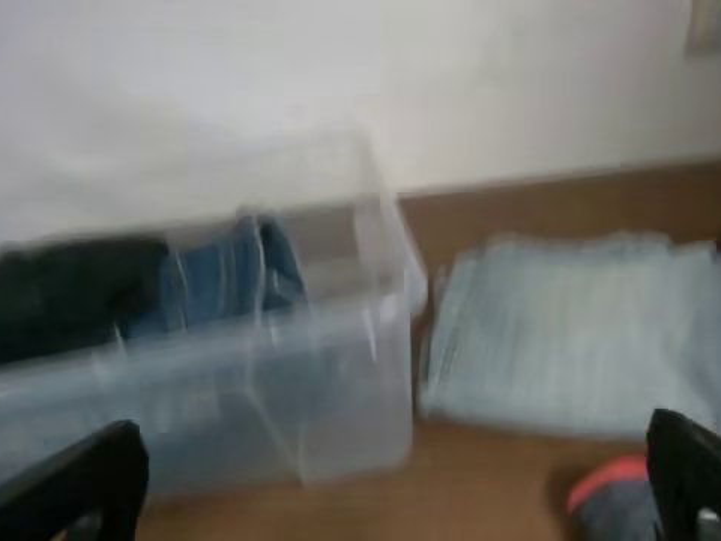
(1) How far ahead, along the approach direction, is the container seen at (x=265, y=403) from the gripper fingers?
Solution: 131 millimetres
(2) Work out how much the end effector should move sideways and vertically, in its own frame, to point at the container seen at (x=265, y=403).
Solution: Left 59 millimetres / down 99 millimetres
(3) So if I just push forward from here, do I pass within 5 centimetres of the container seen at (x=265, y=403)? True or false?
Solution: False
